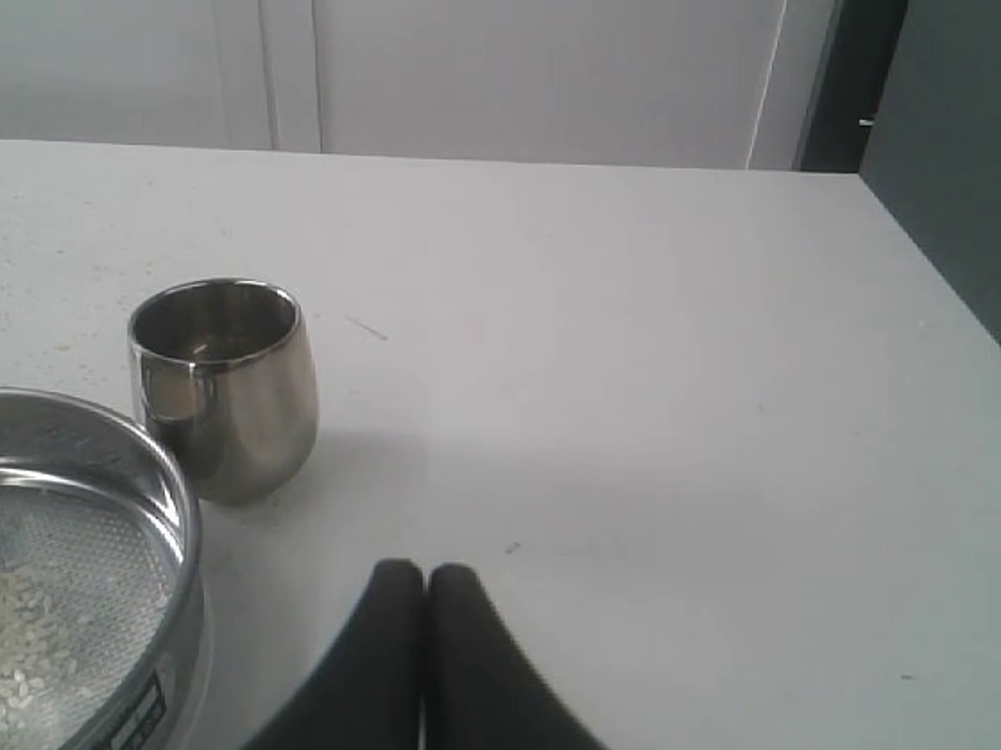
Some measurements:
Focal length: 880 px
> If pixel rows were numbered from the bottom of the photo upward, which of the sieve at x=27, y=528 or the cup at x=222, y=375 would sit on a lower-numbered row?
the sieve
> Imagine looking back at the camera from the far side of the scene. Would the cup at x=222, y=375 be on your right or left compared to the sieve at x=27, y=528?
left
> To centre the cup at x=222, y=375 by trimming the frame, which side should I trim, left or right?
right
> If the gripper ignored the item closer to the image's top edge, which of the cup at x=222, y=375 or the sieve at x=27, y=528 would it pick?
the sieve
